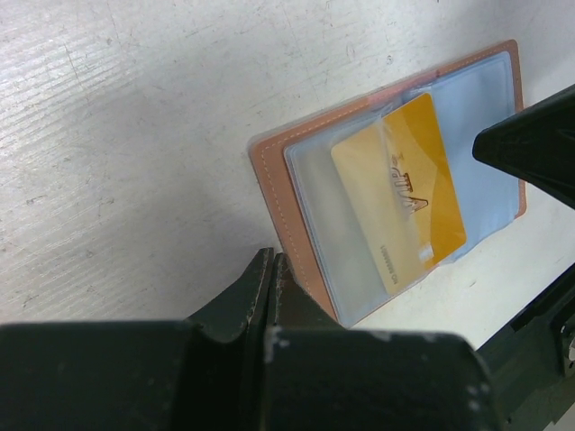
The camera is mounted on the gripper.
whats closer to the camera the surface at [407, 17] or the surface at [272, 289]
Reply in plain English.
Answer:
Depth-wise, of the surface at [407, 17] and the surface at [272, 289], the nearer is the surface at [272, 289].
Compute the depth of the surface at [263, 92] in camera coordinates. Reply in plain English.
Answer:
The camera is separated from the surface at [263, 92] by 13.8cm.
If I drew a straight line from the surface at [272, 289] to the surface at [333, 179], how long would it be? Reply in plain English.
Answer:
The direct distance between the surface at [272, 289] and the surface at [333, 179] works out to 7.1cm.
